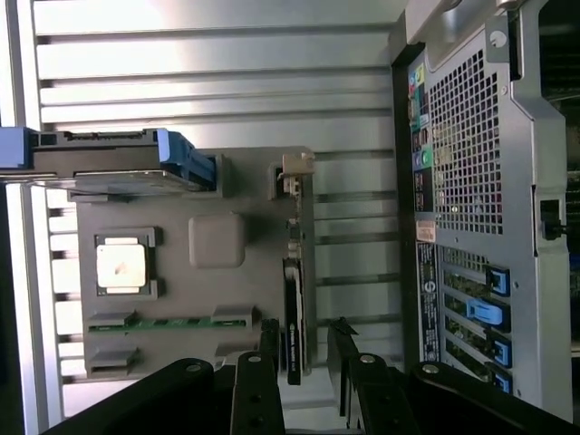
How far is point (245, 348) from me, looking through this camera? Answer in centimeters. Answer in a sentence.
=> The picture puts point (245, 348) at a depth of 33 cm.
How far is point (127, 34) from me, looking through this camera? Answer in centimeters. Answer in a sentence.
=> The picture puts point (127, 34) at a depth of 33 cm.
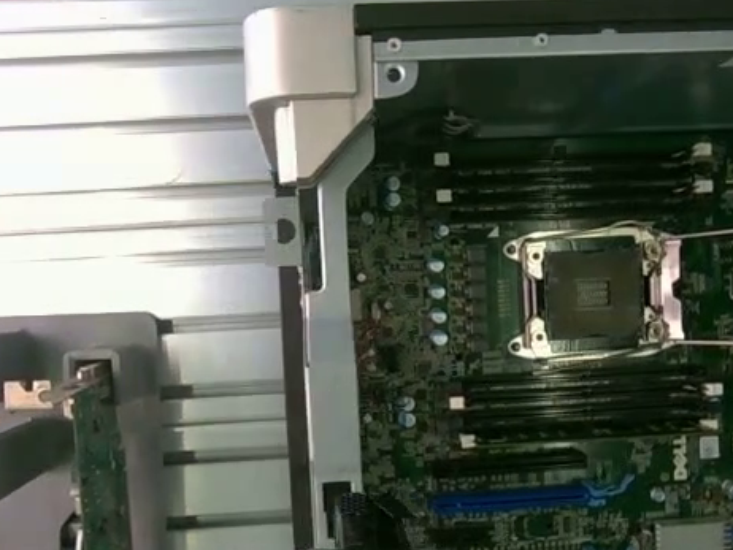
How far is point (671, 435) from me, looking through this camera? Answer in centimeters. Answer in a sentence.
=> The picture puts point (671, 435) at a depth of 36 cm.
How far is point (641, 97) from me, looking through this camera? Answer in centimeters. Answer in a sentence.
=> The picture puts point (641, 97) at a depth of 31 cm.
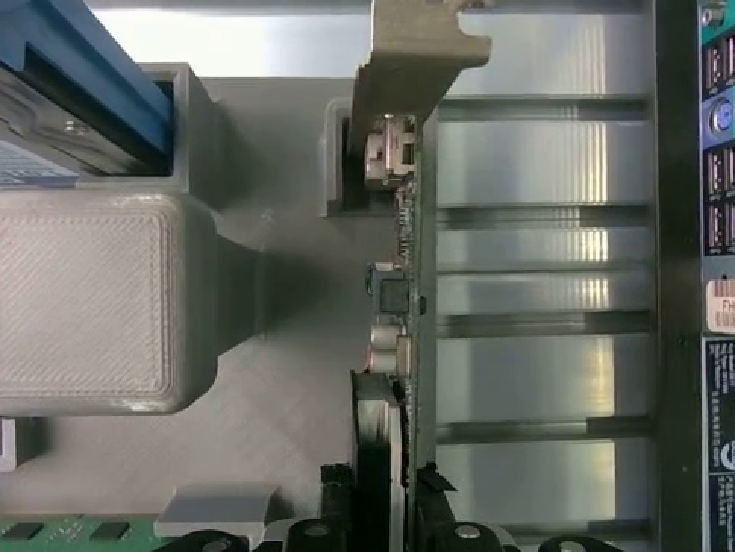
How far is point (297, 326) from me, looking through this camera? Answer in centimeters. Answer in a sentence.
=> The picture puts point (297, 326) at a depth of 21 cm.
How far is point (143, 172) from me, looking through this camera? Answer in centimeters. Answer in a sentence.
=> The picture puts point (143, 172) at a depth of 17 cm.
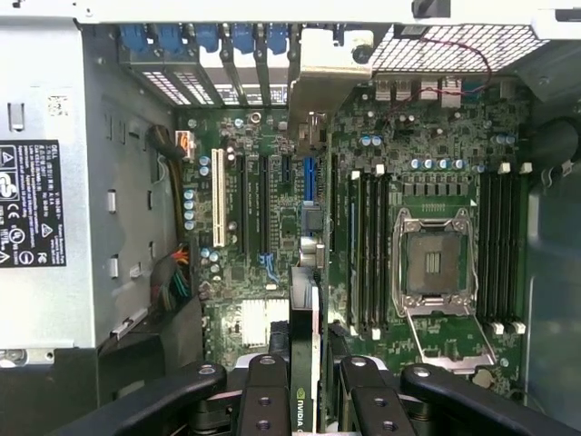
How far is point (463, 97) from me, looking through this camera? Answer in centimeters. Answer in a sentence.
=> The picture puts point (463, 97) at a depth of 32 cm.
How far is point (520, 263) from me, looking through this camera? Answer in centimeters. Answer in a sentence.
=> The picture puts point (520, 263) at a depth of 34 cm.
